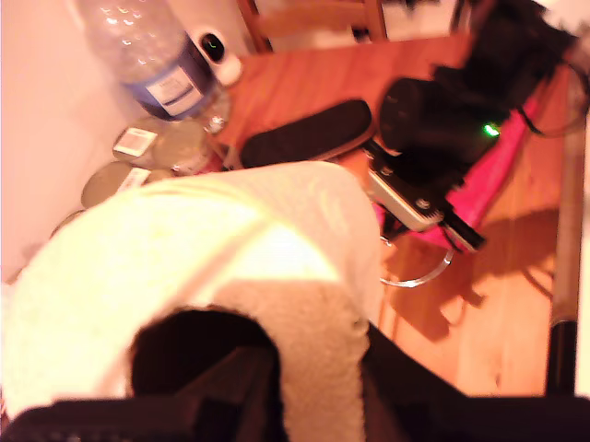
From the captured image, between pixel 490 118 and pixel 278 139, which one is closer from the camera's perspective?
pixel 490 118

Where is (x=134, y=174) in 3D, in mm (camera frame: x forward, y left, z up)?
(690, 276, 85)

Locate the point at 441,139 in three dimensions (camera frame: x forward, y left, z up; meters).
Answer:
(0.357, -0.119, 0.074)

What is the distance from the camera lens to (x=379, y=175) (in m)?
0.388

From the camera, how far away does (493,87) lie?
1.144 feet

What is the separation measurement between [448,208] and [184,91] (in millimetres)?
532

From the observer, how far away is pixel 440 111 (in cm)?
34.6

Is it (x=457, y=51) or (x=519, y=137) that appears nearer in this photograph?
(x=519, y=137)

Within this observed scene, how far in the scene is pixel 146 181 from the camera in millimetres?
670

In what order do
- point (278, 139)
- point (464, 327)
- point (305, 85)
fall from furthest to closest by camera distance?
1. point (305, 85)
2. point (278, 139)
3. point (464, 327)

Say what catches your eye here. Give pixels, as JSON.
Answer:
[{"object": "water bottle", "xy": [152, 51]}, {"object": "paper towel roll", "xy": [212, 267]}]

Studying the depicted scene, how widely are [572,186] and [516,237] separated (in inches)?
3.89

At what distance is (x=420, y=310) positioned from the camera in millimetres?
526

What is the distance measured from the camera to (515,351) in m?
0.466

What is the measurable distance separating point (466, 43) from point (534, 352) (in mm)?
532

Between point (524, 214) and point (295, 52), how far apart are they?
59.6 centimetres

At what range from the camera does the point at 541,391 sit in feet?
1.435

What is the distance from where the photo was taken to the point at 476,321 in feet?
1.627
